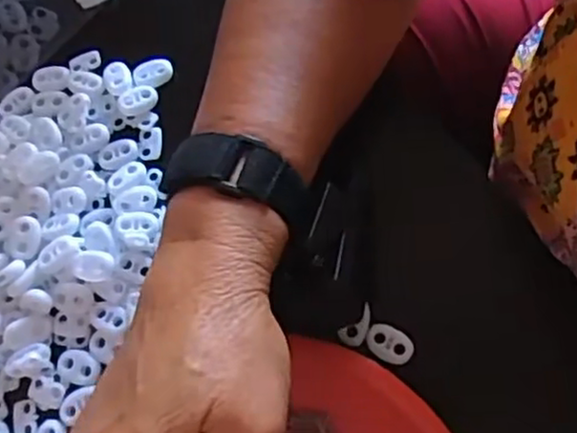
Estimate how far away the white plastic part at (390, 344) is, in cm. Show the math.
Edge pixels: (367, 333), (412, 357)
Actual size ≈ 2.4 cm
Size in pixels = √((412 − 367)² + (357 − 333)²) = 51 px
Focal length ≈ 690 px
Distance = focal length × actual size ÷ size in pixels = 690 × 2.4 ÷ 51 = 32.5 cm
